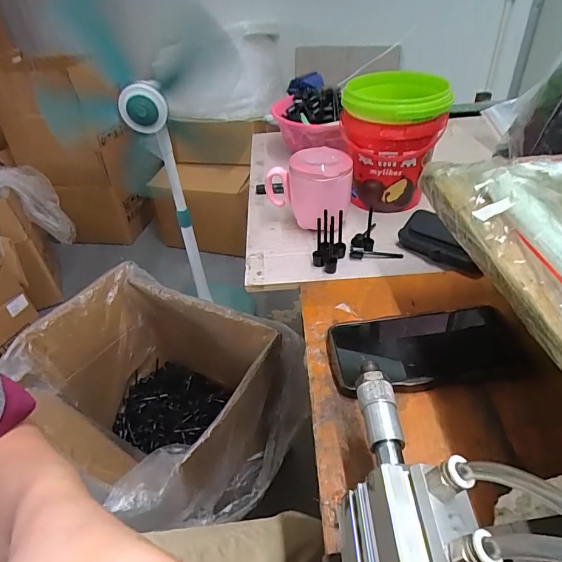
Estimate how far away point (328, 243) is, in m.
0.46
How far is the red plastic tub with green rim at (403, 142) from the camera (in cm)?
55.7
